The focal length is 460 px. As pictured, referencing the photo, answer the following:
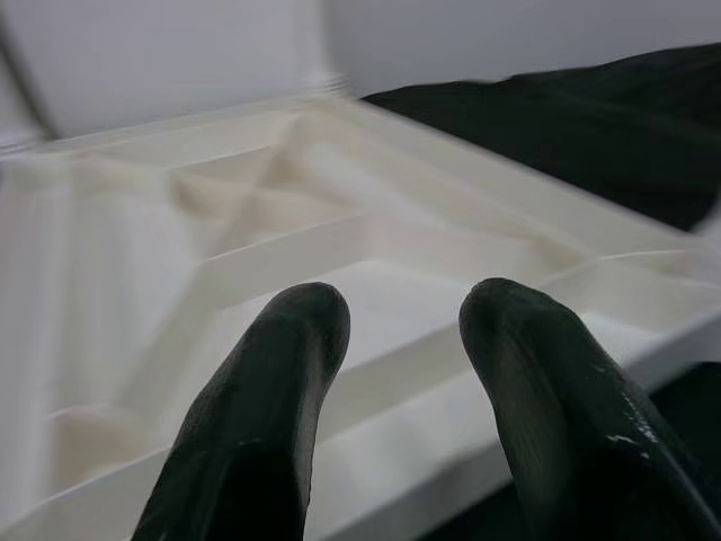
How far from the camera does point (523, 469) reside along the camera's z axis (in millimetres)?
71

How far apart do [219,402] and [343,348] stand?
0.038 m

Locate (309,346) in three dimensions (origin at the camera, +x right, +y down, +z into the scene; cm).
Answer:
(-0.9, 1.2, 7.3)

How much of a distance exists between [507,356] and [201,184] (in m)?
0.339

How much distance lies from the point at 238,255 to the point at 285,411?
0.229 m

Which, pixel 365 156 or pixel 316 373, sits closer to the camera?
pixel 316 373

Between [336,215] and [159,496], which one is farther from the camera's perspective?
[336,215]

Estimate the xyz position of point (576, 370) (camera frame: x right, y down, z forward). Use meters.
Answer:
(0.029, 0.014, 0.063)

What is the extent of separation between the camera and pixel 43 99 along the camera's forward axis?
47.7 centimetres

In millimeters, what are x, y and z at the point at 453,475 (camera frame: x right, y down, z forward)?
(27, 63, 139)

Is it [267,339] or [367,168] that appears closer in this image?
[267,339]

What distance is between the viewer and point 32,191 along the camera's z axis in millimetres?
378

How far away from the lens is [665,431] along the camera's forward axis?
59 mm

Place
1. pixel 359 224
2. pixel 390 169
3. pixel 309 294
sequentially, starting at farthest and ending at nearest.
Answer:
pixel 390 169 > pixel 359 224 > pixel 309 294

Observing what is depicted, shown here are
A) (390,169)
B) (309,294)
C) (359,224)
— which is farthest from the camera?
(390,169)

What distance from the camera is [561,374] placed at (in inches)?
2.50

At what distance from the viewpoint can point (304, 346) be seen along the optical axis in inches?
2.83

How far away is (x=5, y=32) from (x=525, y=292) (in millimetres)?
567

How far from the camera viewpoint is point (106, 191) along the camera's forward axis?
383 millimetres

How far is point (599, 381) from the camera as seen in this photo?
6.1cm

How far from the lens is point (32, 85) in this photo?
464mm

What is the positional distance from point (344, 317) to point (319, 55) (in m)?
0.566

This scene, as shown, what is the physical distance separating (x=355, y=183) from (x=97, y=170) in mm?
237
